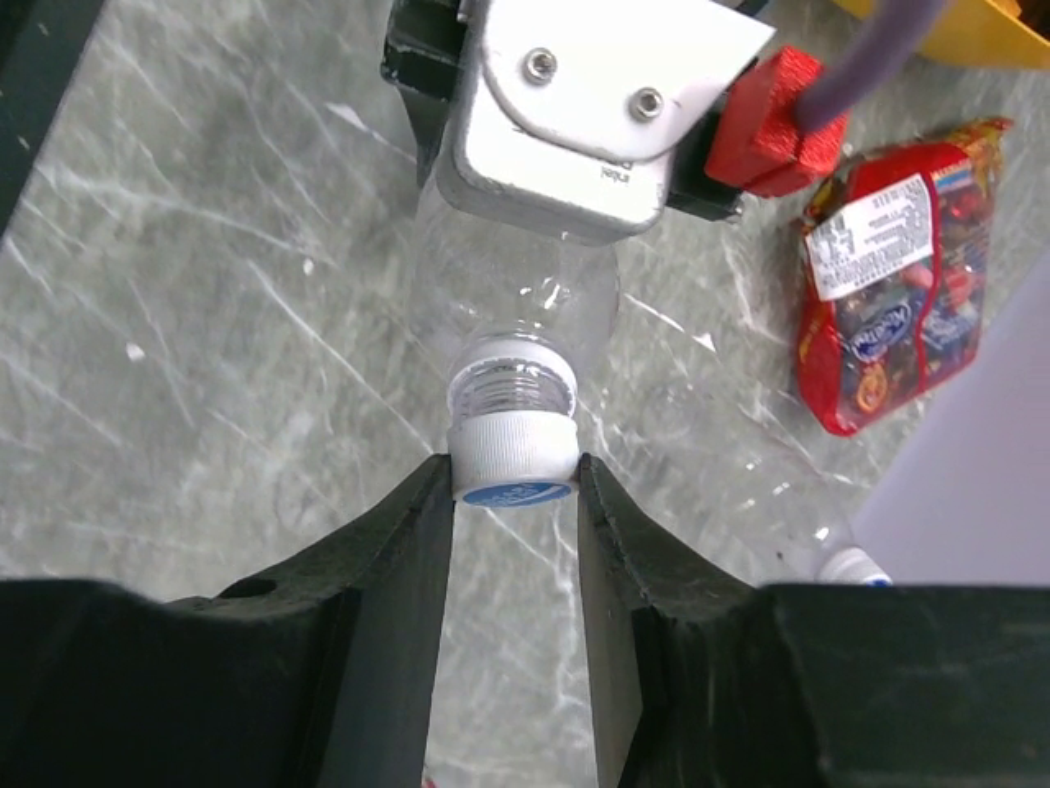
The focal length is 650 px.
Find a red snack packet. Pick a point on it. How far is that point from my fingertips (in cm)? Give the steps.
Where the fingertips would meet: pixel (514, 470), depth ≈ 14.9 cm
Red snack packet: pixel (898, 225), depth ≈ 45.0 cm
Forward = object depth - fingertip depth = 45.0 - 14.9 = 30.1 cm
Right of the fingertips ≈ 25.9 cm
Down from the fingertips ≈ -13.4 cm
Straight-line distance = √(forward² + right² + down²) = √(30.1² + 25.9² + (-13.4)²) = 41.9 cm
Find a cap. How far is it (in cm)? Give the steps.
Location: (515, 458)
Edge pixels: (454, 465), (579, 452)
Span in the image = √((579 - 454)² + (465 - 452)²) = 126 px
Real span ≈ 2.7 cm
Distance from the camera = focal length · real span / span in the image = 650 · 2.7 / 126 = 13.9 cm
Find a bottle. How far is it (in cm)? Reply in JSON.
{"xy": [512, 304], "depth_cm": 15.2}
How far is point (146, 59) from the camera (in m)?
0.31
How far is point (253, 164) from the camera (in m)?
0.35
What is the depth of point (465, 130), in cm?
11.0
